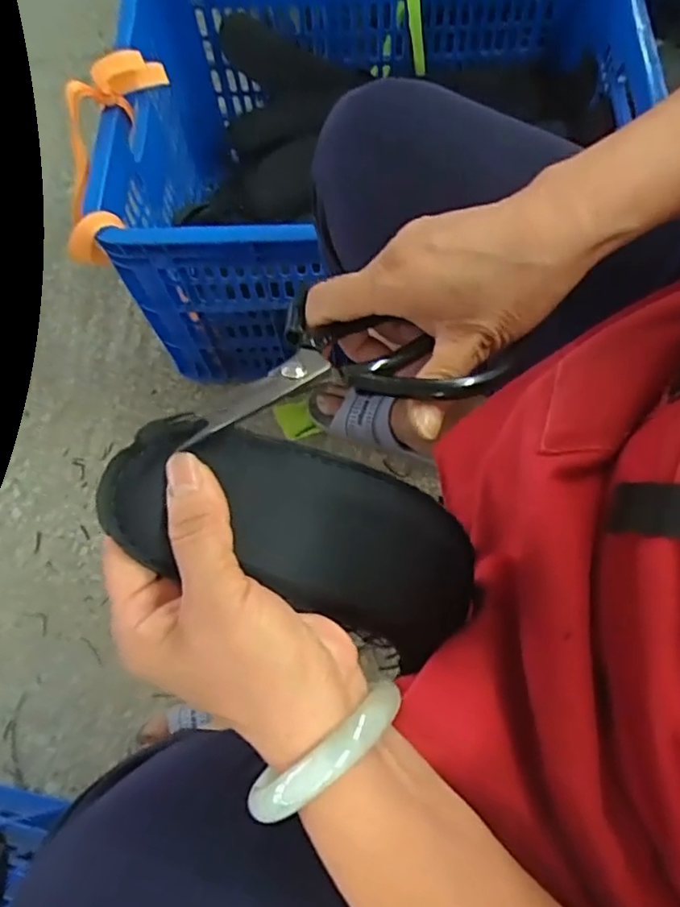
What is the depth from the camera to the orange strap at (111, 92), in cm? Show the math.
Edges: (136, 49), (70, 256)
Real size parallel to the image plane ≈ 22.5 cm
Apparent size = √((136 − 70)² + (256 − 49)²) = 217 px
Focal length ≈ 620 px
Distance = focal length × real size ÷ apparent size = 620 × 22.5 ÷ 217 = 64.3 cm
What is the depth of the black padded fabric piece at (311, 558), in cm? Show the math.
Edges: (111, 458), (471, 606)
Real size parallel to the image plane ≈ 17.6 cm
Apparent size = √((471 − 111)² + (606 − 458)²) = 389 px
Distance = focal length × real size ÷ apparent size = 620 × 17.6 ÷ 389 = 28.1 cm
